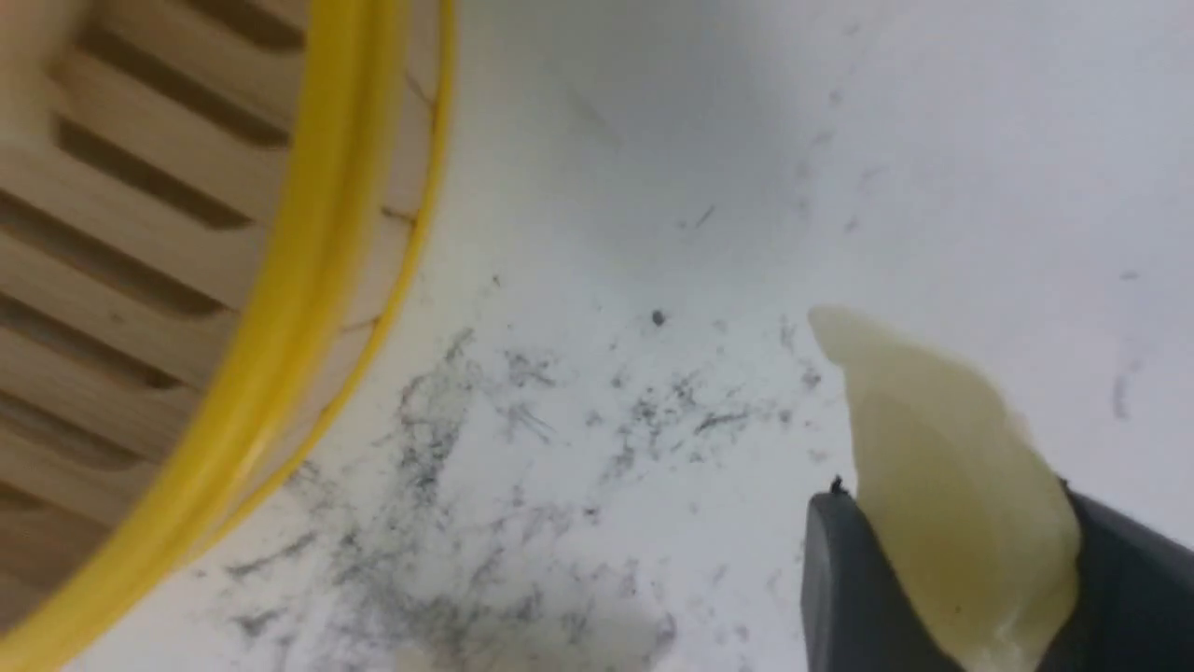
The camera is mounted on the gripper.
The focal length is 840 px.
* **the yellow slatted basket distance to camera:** 13 cm.
